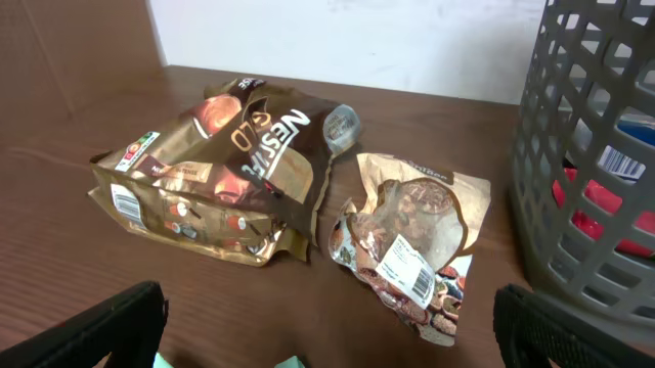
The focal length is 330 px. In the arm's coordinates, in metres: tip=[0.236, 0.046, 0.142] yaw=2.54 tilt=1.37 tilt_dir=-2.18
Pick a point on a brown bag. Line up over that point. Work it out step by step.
Brown bag: at (221, 175)
Going straight down, the gripper lands: below the image
Error right in the image ~ -0.087 m
Error up in the image ~ 0.168 m
Image right, in the arm's axes = (cos(yaw), sin(yaw)) = (cos(2.54), sin(2.54)) = (-0.824, 0.566)
Image up, in the arm's axes = (-sin(yaw), cos(yaw)) = (-0.566, -0.824)
Move = error right * image right + error up * image up = -0.087 * (-0.824, 0.566) + 0.168 * (-0.566, -0.824) = (-0.023, -0.188) m
Target = tip + move = (0.236, 0.046) + (-0.023, -0.188) = (0.213, -0.142) m
Length of the move = sqrt((-0.023)**2 + (-0.188)**2) = 0.189 m
Lined up to begin with (within 0.02 m)? 0.189 >= 0.02, so no
